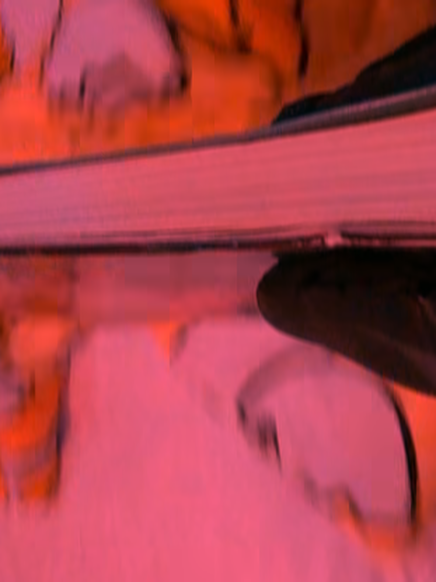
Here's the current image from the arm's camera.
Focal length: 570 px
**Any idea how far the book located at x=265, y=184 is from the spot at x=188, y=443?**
402 mm

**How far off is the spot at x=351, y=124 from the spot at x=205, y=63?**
288 mm

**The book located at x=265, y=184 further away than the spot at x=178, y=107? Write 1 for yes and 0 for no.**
0

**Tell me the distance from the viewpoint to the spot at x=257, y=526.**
409 mm

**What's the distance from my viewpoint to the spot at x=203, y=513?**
453 mm

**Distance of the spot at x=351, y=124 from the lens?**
68 mm

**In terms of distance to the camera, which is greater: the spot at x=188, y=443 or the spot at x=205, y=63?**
the spot at x=188, y=443

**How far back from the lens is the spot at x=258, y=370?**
351 mm

